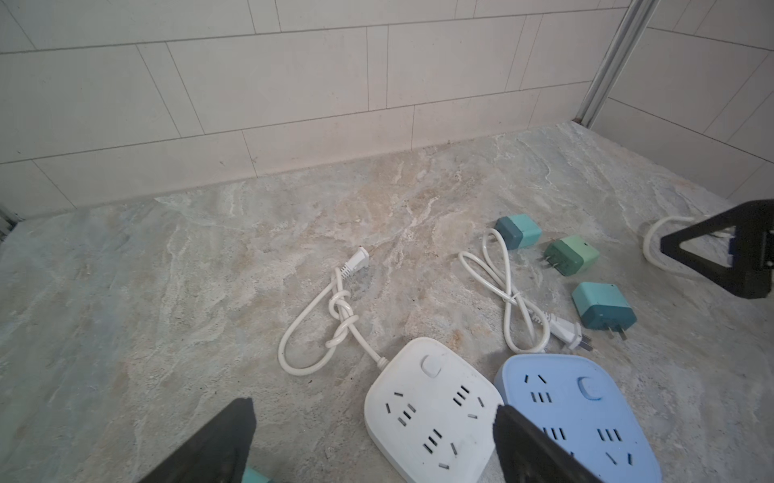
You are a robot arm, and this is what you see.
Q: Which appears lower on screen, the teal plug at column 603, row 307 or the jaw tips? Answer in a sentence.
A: The jaw tips are lower in the picture.
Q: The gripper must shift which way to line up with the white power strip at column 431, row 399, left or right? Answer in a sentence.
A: The white power strip at column 431, row 399 lies to the gripper's right.
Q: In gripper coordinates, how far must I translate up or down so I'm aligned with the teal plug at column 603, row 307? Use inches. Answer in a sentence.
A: The gripper's vertical error to the teal plug at column 603, row 307, expressed in its own frame, is 3.4 in down.
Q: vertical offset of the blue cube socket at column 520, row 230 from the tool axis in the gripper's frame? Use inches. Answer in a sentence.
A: The gripper's vertical error to the blue cube socket at column 520, row 230, expressed in its own frame, is 1.8 in down.
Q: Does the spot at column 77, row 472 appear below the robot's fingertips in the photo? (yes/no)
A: Yes.
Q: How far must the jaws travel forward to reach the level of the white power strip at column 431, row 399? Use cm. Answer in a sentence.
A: The approach depth from the fingertips to the white power strip at column 431, row 399 is about 8.8 cm.
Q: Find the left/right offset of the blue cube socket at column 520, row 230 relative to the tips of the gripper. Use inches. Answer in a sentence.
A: Relative to the jaws, the side-to-side position of the blue cube socket at column 520, row 230 is 8.0 in to the right.
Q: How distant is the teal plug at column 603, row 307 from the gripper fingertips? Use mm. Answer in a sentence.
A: The distance from the fingertips to the teal plug at column 603, row 307 is 311 mm.
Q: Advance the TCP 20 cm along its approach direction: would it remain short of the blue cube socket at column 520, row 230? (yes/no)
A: Yes
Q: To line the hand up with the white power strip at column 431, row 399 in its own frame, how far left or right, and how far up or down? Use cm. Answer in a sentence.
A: The sideways and vertical offset from the gripper's axis to the white power strip at column 431, row 399 is 5.0 cm to the right and 11.1 cm down.
